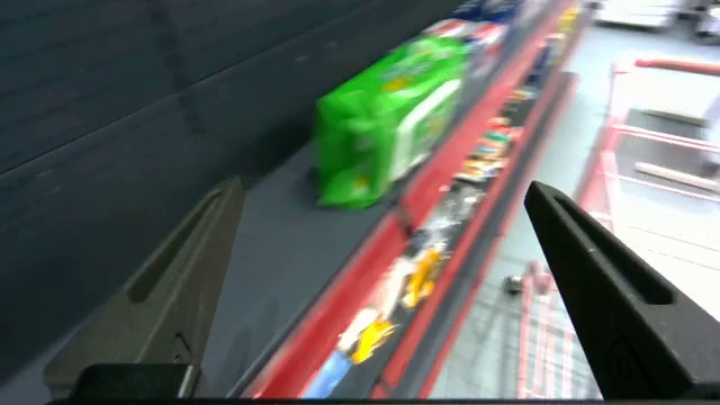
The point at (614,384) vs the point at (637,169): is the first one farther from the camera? no
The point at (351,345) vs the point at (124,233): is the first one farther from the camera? yes
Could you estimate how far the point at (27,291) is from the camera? about 324 mm
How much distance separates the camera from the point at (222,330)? about 284 mm
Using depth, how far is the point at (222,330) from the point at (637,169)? about 2093 mm
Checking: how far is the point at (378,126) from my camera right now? about 298 mm
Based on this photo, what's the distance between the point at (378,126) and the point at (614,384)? about 241 mm
